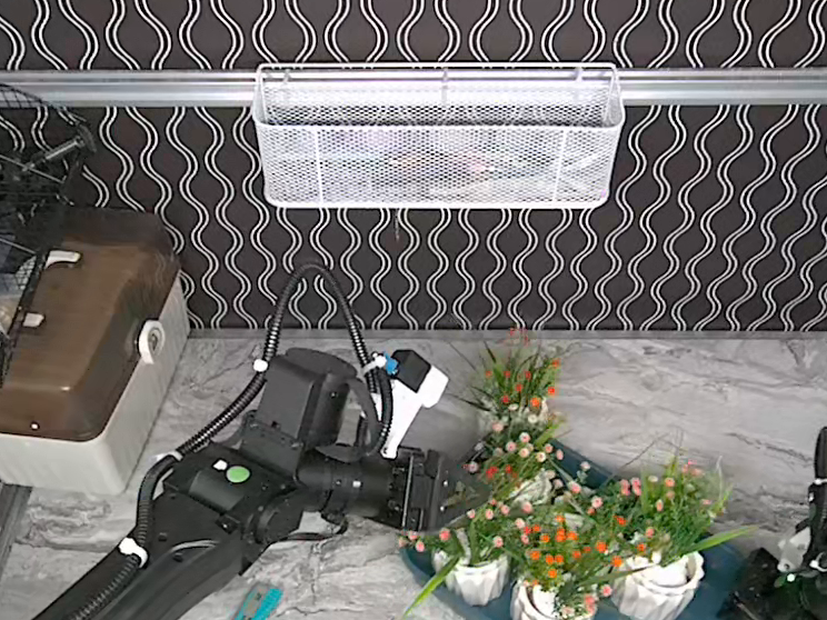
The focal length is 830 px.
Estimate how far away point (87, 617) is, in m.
0.474
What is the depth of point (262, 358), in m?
0.605
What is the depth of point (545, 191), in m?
0.920
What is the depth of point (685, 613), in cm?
94.1
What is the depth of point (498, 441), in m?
0.905
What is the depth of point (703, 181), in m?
1.071
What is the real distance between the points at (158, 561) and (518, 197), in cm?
60.3
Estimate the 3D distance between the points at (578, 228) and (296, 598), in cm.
61.4
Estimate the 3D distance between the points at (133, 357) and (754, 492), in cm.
79.5
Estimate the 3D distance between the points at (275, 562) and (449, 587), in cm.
21.6
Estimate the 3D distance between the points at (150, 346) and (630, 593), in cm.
63.8
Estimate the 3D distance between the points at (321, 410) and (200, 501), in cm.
11.5
